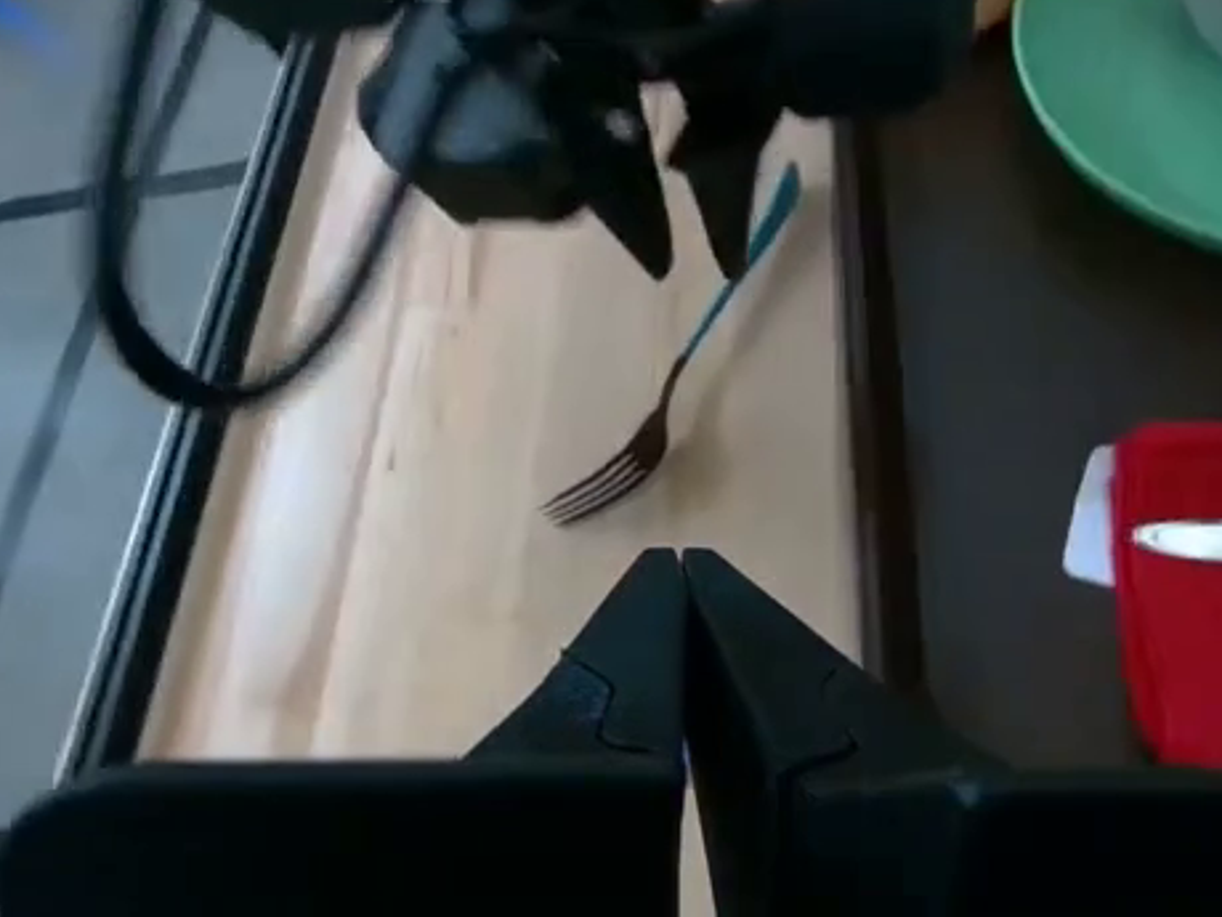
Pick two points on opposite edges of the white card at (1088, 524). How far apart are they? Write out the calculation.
Real span: about 4.7 cm
Opposite edges: (1087, 580), (1090, 455)
Apparent span = sqrt((1090 - 1087)^2 + (580 - 455)^2) = 125 px
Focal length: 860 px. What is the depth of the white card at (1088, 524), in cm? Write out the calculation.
Depth = focal length * real span / apparent span = 860 * 4.7 / 125 = 32.3 cm
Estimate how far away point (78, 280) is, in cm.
199.4
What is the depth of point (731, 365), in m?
0.388
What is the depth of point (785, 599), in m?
0.339
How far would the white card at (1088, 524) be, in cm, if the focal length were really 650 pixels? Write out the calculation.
Depth = focal length * real span / apparent span = 650 * 4.7 / 125 = 24.4 cm
